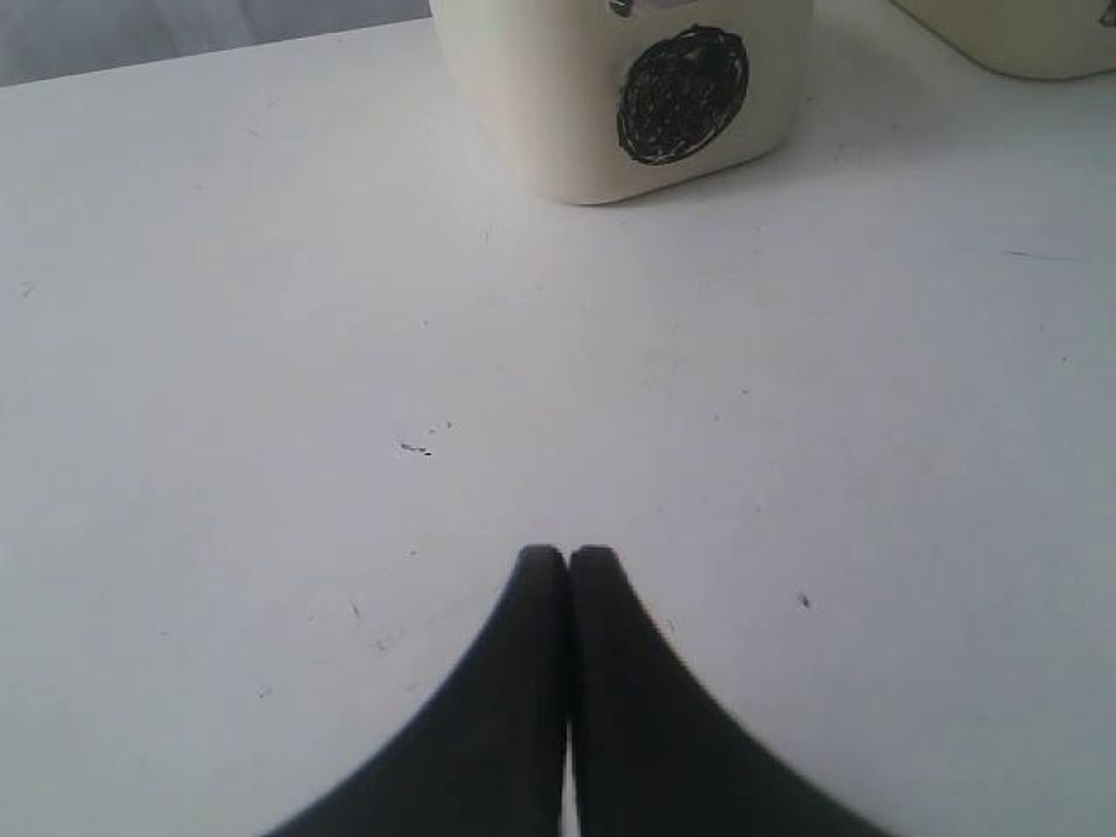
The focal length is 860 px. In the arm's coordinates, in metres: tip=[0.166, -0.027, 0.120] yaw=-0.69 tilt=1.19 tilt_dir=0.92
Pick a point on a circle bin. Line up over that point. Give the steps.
Circle bin: pixel (612, 103)
Going straight down, the gripper lands: below the image
Offset right in the image ~ 0.017 m
Offset up in the image ~ 0.289 m
Image right, in the arm's axes = (cos(yaw), sin(yaw)) = (cos(-0.69), sin(-0.69)) = (0.771, -0.637)
Image up, in the arm's axes = (-sin(yaw), cos(yaw)) = (0.637, 0.771)
Move = offset right * image right + offset up * image up = 0.017 * (0.771, -0.637) + 0.289 * (0.637, 0.771) = (0.197, 0.212) m
Goal = tip + move = (0.166, -0.027) + (0.197, 0.212) = (0.363, 0.185) m
Length of the move = sqrt(0.197**2 + 0.212**2) = 0.289 m
Lined up before moving (within 0.02 m)? 0.289 >= 0.02, so no
